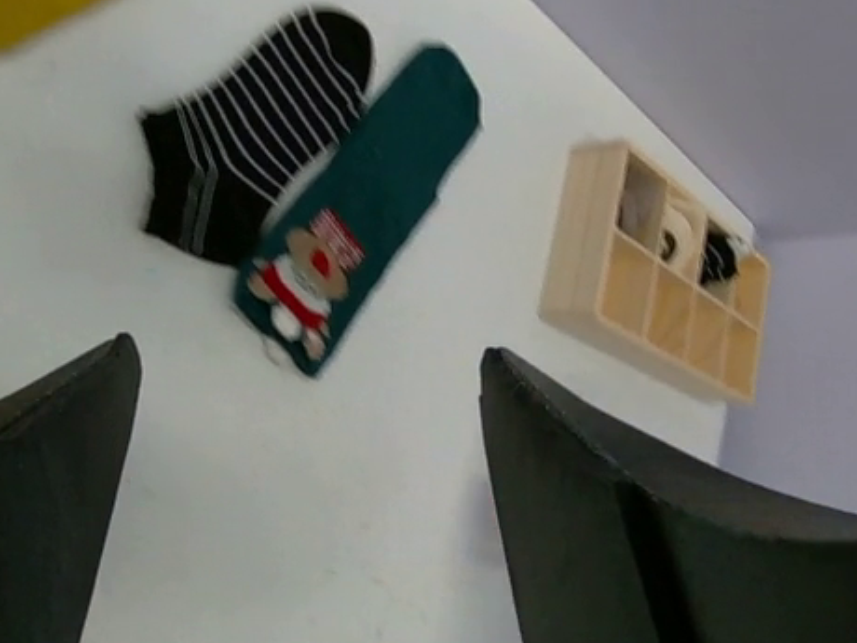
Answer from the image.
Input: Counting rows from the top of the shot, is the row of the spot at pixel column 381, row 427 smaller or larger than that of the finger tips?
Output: Larger.
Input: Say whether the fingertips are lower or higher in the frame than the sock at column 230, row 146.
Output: Lower.
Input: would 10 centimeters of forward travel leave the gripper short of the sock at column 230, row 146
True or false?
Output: True
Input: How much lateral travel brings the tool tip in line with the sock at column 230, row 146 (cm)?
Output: 6.1 centimeters left.
